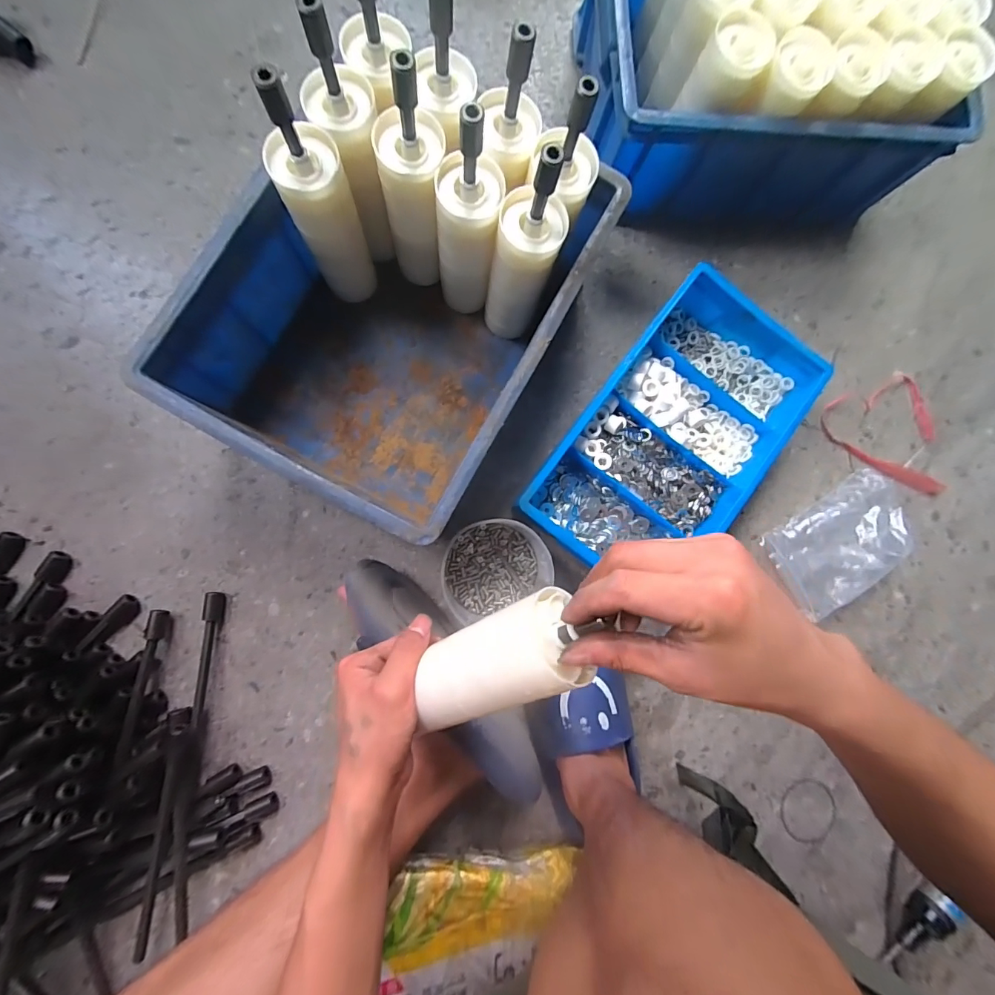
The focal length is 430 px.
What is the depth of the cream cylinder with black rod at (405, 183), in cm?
40.4
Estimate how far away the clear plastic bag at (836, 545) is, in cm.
53.5
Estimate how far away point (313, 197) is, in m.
0.377
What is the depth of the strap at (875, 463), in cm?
57.0
